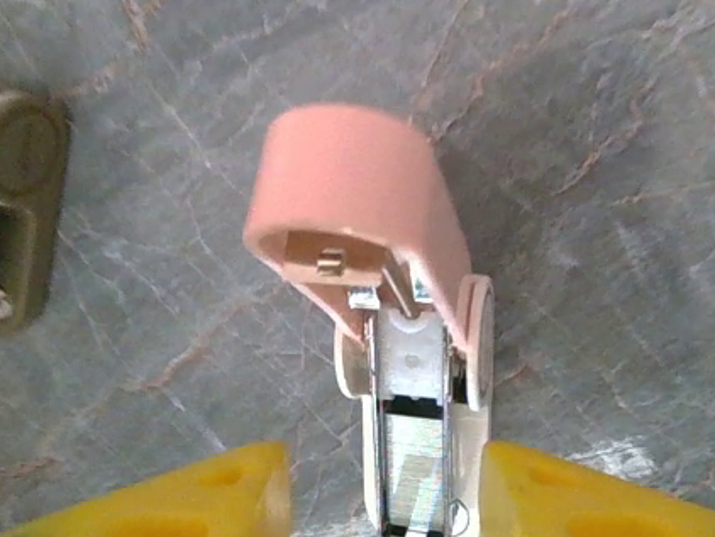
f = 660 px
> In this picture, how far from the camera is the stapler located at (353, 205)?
7.3 centimetres, roughly.
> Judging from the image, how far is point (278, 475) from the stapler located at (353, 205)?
Somewhere around 3.6 centimetres.
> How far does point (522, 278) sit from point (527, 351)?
Estimated: 1.6 centimetres.
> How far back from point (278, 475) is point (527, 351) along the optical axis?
Around 5.6 centimetres, I think.
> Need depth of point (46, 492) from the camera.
About 19.2 centimetres from the camera.
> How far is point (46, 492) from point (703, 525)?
Best guess: 17.8 centimetres.
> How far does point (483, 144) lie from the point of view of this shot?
Depth: 13.3 centimetres.
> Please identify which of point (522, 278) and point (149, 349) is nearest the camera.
It looks like point (522, 278) is nearer.
